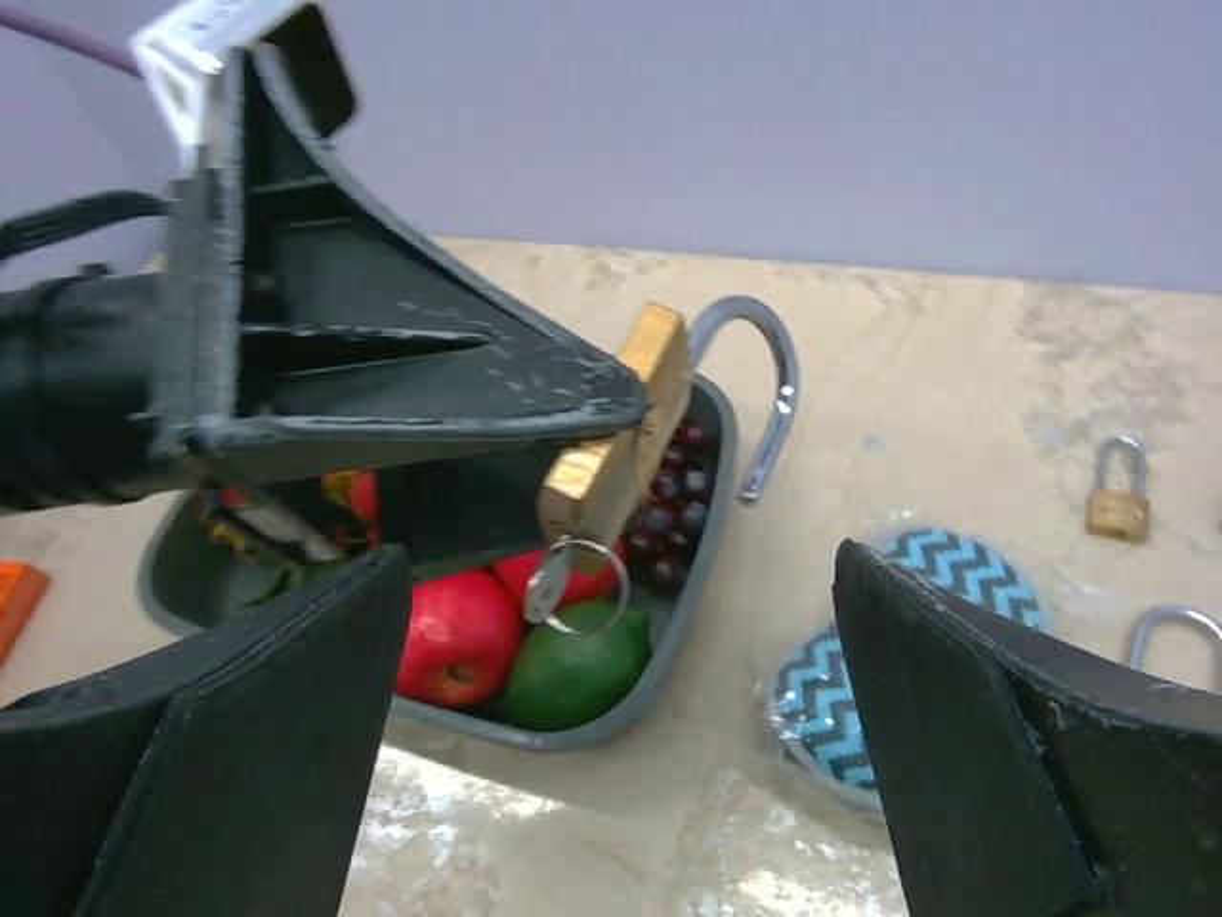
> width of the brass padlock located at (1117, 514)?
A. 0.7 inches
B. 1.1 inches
B.
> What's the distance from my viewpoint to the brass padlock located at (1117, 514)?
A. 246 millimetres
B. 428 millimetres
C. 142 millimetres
B.
